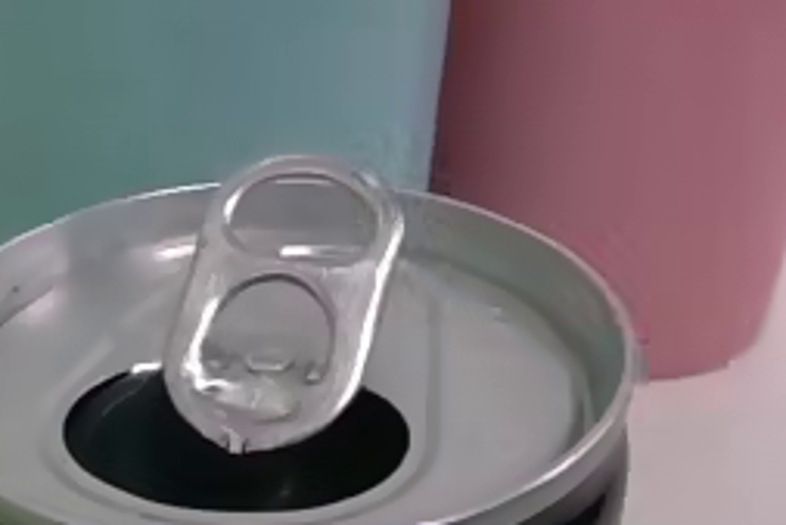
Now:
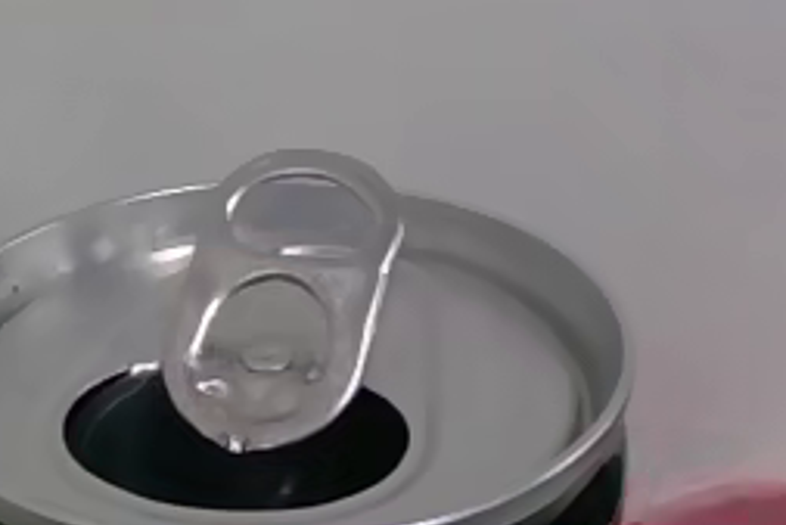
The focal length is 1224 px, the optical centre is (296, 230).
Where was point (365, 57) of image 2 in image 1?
out of view
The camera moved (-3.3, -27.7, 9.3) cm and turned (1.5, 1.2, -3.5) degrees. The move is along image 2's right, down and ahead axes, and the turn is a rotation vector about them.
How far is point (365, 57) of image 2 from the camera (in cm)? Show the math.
Match in image 1: out of view, so can't triangulate
Depth by eye ≈ 23.8 cm
